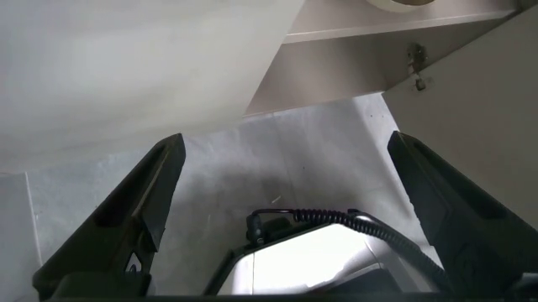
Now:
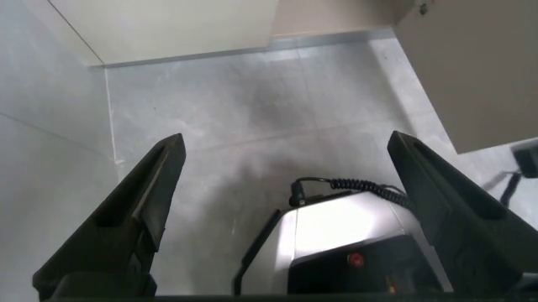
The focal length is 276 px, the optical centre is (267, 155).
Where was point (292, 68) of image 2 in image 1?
[267, 138]
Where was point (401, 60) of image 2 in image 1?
[387, 117]
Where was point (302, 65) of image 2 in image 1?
[278, 133]
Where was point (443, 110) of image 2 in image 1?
hidden
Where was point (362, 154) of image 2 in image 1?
hidden
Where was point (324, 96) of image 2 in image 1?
[304, 168]
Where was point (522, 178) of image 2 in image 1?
hidden
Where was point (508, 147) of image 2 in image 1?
hidden
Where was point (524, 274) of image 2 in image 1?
on the gripper
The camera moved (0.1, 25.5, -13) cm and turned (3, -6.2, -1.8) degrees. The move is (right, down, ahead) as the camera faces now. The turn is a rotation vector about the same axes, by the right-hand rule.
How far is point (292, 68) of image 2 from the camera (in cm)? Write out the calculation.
Match in image 1: (267, 138)
Lens distortion: small
With the camera's turn undone = (267, 138) rotated by (-3, 6.2, 1.8) degrees = (297, 153)
Parallax in y = 153 − 68 = 85 px
Pixels from centre = 153 − 155 = -2 px
Depth = (focal length × move down − pixels from centre × move ahead) ÷ parallax = (276 × 25.5 − (-2) × (-13)) ÷ 85 = (7038 − 26) ÷ 85 = 7012 ÷ 85 = 82.5 cm
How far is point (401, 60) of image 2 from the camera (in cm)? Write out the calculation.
Match in image 1: (387, 117)
Lens distortion: small
With the camera's turn undone = (387, 117) rotated by (-3, 6.2, 1.8) degrees = (425, 134)
Parallax in y = 134 − 60 = 74 px
Pixels from centre = 134 − 155 = -21 px
Depth = (focal length × move down − pixels from centre × move ahead) ÷ parallax = (276 × 25.5 − (-21) × (-13)) ÷ 74 = (7038 − 273) ÷ 74 = 6765 ÷ 74 = 91.4 cm
